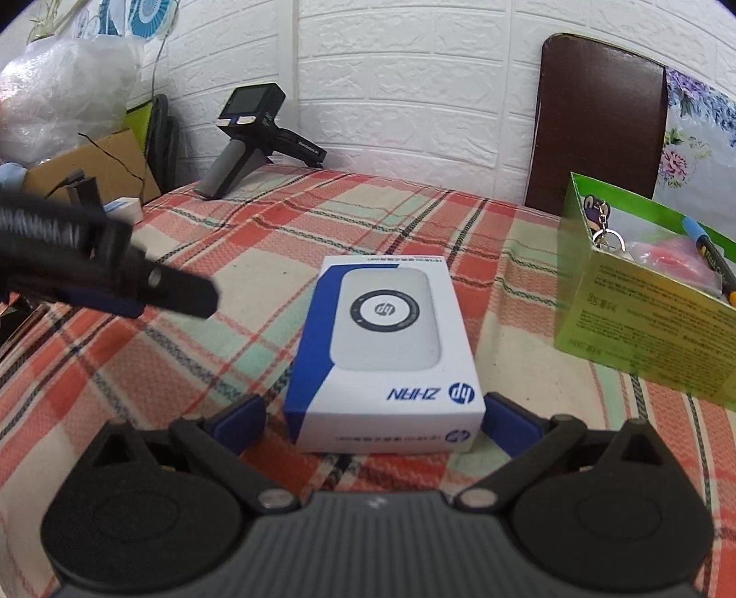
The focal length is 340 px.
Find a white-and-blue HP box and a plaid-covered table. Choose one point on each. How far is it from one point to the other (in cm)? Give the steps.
White-and-blue HP box: pixel (384, 354), depth ≈ 13.9 cm
Plaid-covered table: pixel (258, 258), depth ≈ 25.9 cm
Offset in the image plane ≈ 11.6 cm
Depth offset = 25.9 − 13.9 = 12.0 cm
Straight-line distance = √(offset in the image plane² + depth offset²) = √(11.6² + 12.0²) = 16.7 cm
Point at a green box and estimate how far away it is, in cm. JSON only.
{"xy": [644, 313], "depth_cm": 14.2}
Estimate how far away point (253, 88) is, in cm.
37.6
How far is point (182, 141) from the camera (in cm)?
60.5
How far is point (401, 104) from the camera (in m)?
0.414
